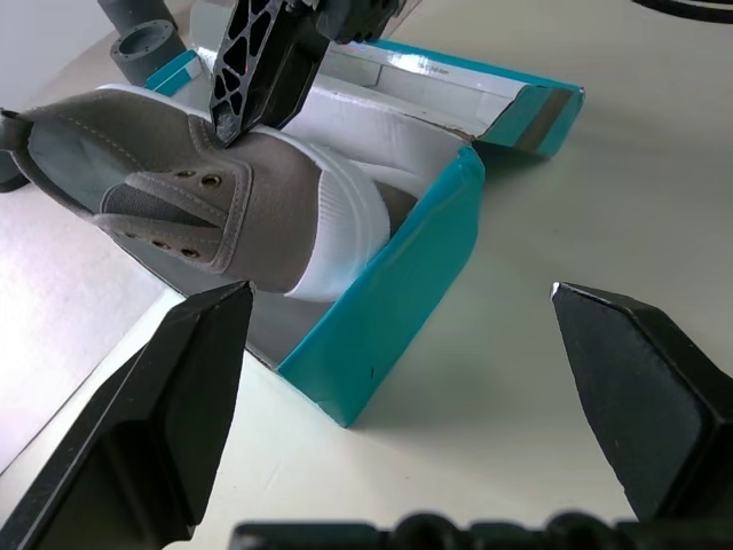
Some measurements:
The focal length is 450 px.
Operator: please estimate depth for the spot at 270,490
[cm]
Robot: 21.2 cm
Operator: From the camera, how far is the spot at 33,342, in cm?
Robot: 30.5 cm
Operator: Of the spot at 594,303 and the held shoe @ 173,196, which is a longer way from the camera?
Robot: the held shoe @ 173,196
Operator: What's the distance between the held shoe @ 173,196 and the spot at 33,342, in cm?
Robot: 22.2 cm
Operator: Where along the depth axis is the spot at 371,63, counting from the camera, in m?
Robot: 0.342 m
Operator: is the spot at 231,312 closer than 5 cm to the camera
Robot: no
